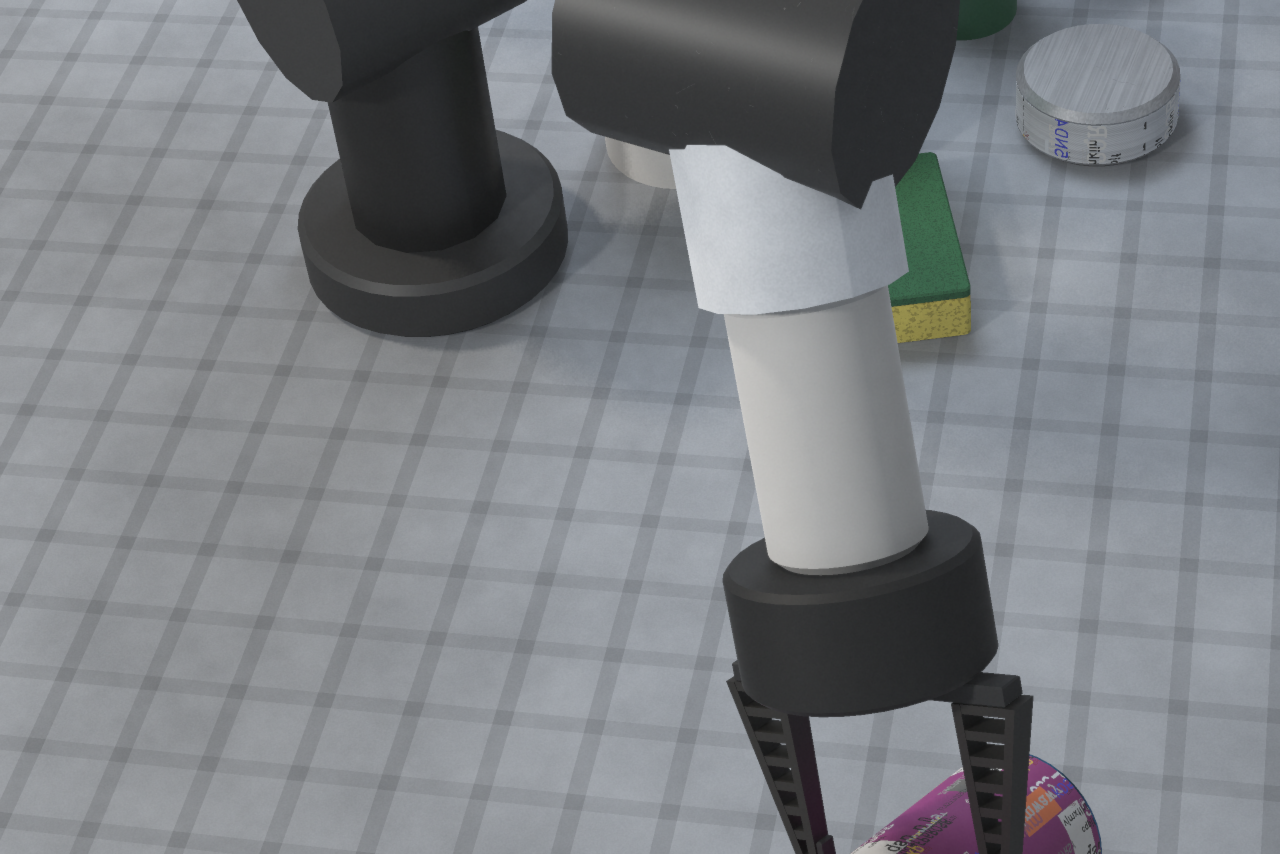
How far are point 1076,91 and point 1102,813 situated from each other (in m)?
0.439

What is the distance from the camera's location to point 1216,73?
1433mm

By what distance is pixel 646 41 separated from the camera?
678 millimetres

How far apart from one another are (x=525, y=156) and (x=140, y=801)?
414mm

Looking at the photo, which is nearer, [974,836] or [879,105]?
[879,105]

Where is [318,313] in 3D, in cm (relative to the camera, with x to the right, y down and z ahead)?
(-16.5, -5.8, 136.3)

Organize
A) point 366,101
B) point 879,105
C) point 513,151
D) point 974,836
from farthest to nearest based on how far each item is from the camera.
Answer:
point 513,151, point 366,101, point 974,836, point 879,105

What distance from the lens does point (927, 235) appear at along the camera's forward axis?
131.3 cm

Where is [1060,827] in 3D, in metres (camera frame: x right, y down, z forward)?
(0.124, 0.118, 0.786)

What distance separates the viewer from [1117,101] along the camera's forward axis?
4.488 ft

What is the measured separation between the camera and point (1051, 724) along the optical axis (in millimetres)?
1128

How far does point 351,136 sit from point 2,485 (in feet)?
0.788

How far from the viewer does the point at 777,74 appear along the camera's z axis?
662 millimetres

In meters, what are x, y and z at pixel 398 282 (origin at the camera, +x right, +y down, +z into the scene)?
(-0.120, -0.072, 1.320)

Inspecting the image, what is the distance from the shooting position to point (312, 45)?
122.8cm

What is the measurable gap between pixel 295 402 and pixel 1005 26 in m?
0.459

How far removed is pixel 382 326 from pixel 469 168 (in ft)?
0.304

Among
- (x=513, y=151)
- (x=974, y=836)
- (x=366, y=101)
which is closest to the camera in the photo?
(x=974, y=836)

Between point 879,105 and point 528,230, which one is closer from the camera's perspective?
point 879,105

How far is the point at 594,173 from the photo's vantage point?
1.423 metres

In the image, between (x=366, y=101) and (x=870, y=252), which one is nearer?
(x=870, y=252)

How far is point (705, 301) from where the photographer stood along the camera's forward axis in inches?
28.06

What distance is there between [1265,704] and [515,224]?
1.480 feet
